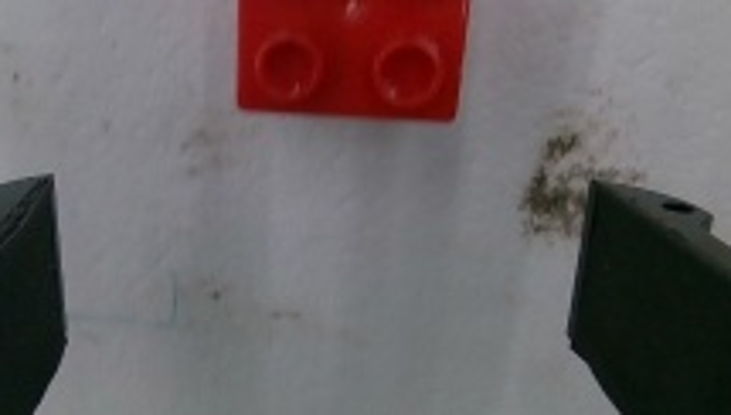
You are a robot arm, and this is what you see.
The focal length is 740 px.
[request] What depth does the camera see pixel <715, 86> at? [cm] Roughly is fine.
[reply] 15
[request] What depth does the camera see pixel <59, 212> at? [cm] Roughly is fine.
[reply] 15
[request] What depth does the camera see pixel <538, 280> at? [cm] Roughly is fine.
[reply] 16
[request] What depth does the camera see pixel <392, 49> at? [cm] Roughly is fine.
[reply] 12
[request] What depth does the camera see pixel <416, 413> at? [cm] Roughly is fine.
[reply] 17
[request] What depth does the camera see pixel <382, 290> at? [cm] Roughly is fine.
[reply] 16
